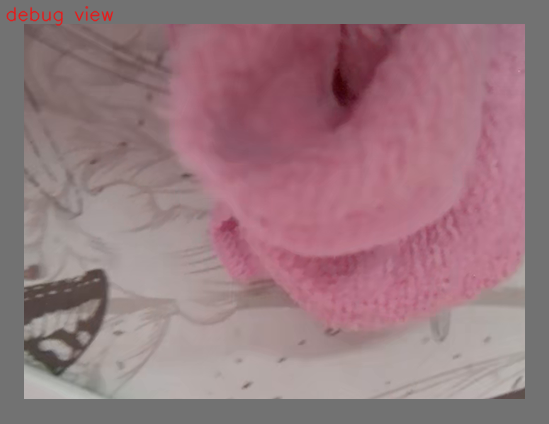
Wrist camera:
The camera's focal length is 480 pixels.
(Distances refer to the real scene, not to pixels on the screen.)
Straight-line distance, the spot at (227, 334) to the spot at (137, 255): 0.030 m.
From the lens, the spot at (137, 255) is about 0.130 m away.
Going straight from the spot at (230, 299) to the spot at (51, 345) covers 0.049 m.
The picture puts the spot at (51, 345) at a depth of 0.138 m.
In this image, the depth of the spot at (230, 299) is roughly 0.130 m.
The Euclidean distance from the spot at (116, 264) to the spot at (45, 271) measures 0.018 m.
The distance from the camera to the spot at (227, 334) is 0.132 m.
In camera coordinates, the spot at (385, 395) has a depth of 0.132 m.
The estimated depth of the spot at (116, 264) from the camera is 0.131 m.
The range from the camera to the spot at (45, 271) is 0.133 m.
